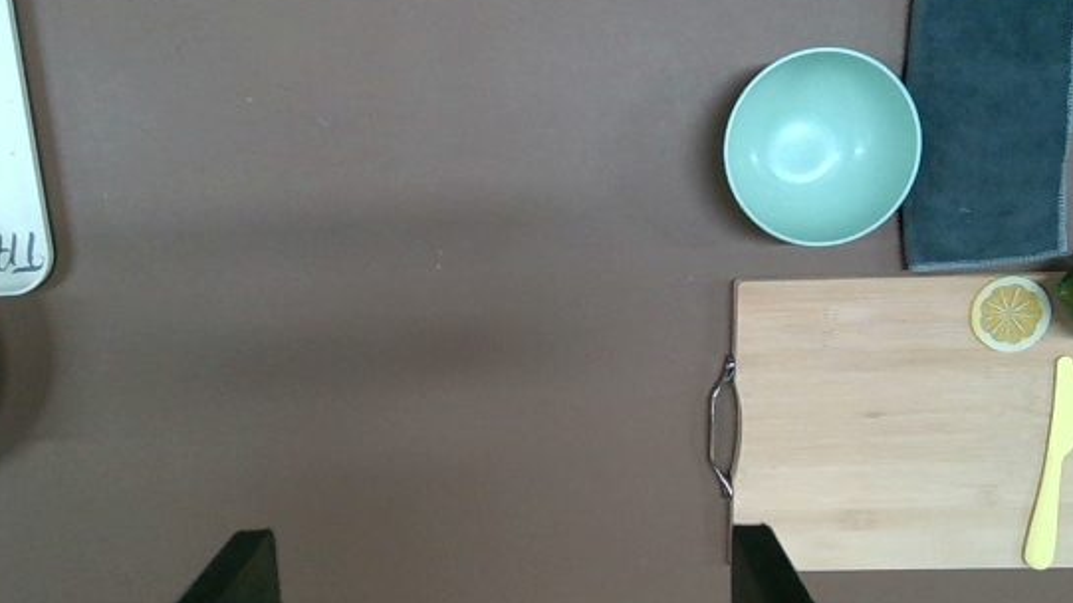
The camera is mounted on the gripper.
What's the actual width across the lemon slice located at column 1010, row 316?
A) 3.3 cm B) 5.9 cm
B
